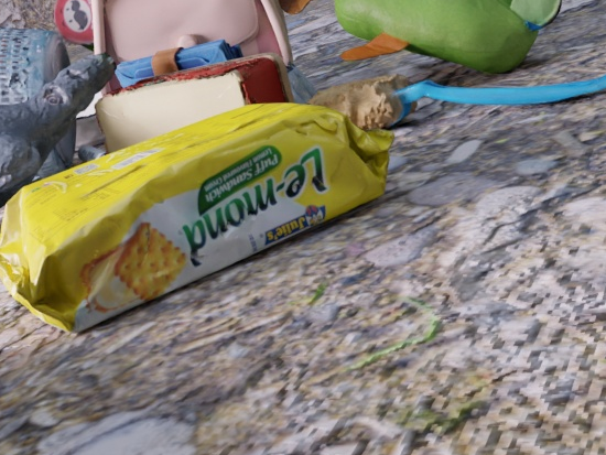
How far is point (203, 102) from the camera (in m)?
0.809
